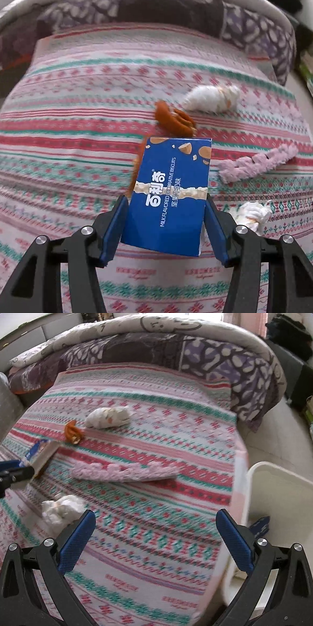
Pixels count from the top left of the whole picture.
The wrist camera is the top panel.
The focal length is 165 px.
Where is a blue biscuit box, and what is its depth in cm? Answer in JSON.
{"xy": [173, 191], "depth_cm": 11.3}
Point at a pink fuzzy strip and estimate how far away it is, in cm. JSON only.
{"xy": [256, 165], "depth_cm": 18.0}
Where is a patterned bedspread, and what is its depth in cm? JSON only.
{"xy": [60, 147], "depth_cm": 17.6}
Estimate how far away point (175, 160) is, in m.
0.126
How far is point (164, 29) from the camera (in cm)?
29.4
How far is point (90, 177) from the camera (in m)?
0.168
